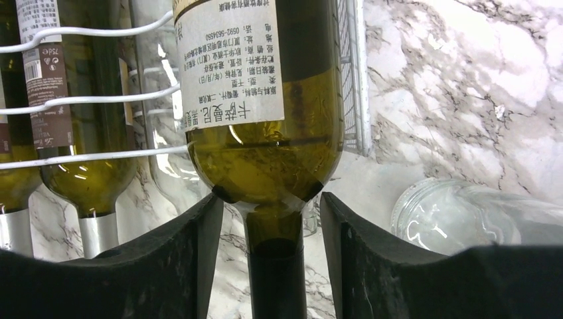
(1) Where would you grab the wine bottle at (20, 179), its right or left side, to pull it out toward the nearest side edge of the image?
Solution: Left
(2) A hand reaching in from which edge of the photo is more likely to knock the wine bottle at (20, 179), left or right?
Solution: Left
